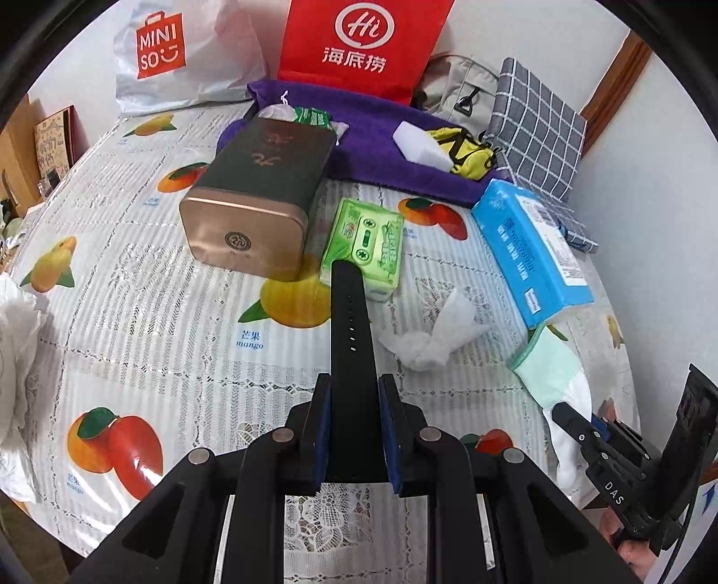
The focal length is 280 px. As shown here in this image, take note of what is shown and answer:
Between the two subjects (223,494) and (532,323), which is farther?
(532,323)

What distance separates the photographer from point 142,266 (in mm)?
161

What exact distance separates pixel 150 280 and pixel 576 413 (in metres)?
0.348

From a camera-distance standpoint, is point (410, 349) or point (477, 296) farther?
point (477, 296)

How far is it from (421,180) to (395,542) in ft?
1.027

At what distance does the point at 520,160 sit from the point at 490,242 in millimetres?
254

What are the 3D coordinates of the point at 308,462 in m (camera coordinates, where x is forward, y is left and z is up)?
(0.070, 0.013, -0.043)

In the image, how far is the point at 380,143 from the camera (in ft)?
1.028

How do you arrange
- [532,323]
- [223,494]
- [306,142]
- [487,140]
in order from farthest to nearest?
[487,140] > [532,323] > [306,142] > [223,494]

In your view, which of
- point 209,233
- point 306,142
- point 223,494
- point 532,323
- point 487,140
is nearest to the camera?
point 223,494

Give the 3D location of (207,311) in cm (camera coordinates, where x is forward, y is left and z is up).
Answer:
(16.2, 9.6, 0.0)

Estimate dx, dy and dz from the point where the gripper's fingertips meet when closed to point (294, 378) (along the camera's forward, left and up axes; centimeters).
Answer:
(2.9, 3.6, -0.5)

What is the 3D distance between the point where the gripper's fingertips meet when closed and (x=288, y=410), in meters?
0.048

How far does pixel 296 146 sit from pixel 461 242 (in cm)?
18.6

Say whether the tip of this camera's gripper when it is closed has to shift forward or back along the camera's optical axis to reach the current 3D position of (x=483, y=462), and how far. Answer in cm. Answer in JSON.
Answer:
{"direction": "back", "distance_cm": 6.3}

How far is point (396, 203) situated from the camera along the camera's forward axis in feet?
0.863

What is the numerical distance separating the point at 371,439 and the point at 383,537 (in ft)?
0.301

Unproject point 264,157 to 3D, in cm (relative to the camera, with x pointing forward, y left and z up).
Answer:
(15.4, 6.0, 10.1)

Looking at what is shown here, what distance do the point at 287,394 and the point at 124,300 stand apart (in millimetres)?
137

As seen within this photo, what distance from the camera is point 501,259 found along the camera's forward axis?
26.1cm

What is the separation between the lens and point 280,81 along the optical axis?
294 millimetres

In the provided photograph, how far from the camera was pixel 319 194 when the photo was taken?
0.628ft

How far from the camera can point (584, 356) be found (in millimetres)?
249

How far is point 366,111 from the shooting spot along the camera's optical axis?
34.7 centimetres

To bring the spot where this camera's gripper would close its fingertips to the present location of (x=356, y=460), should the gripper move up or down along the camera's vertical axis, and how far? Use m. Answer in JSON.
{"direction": "down", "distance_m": 0.022}

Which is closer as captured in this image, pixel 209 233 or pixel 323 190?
pixel 209 233

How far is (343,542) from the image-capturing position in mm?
119
